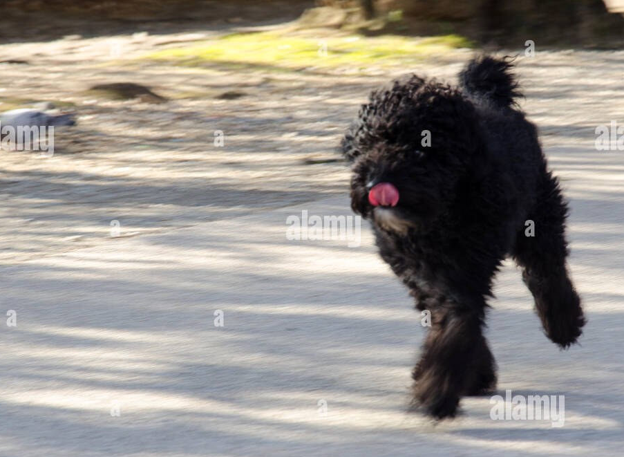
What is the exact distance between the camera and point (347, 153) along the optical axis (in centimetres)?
410

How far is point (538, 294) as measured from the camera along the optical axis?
4.75 metres

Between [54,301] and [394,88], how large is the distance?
242 centimetres

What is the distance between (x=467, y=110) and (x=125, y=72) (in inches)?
356

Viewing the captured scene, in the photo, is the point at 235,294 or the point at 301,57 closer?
the point at 235,294

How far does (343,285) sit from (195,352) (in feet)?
3.51

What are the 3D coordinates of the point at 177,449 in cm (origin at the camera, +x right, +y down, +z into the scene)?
(-46, 75, 396)

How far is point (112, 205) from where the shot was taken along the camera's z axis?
7497mm

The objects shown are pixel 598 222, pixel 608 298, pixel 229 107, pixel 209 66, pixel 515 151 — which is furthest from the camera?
pixel 209 66

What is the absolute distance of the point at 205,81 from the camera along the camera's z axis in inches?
470

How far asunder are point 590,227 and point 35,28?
12469 millimetres

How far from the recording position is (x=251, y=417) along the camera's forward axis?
4.21 meters

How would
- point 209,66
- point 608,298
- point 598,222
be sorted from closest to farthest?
point 608,298, point 598,222, point 209,66

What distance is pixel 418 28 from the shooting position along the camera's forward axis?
1362cm

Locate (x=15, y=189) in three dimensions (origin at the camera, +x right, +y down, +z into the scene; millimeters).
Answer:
(-2017, -267, 7980)

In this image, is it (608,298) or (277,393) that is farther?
(608,298)

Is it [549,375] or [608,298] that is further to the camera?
[608,298]

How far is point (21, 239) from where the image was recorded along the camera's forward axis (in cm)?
680

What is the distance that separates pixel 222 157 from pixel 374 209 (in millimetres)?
4971

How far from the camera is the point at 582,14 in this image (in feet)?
42.5

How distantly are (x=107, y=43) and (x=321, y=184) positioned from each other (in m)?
8.20

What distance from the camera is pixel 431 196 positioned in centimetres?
385

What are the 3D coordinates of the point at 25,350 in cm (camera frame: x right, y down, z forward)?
(-123, 53, 504)
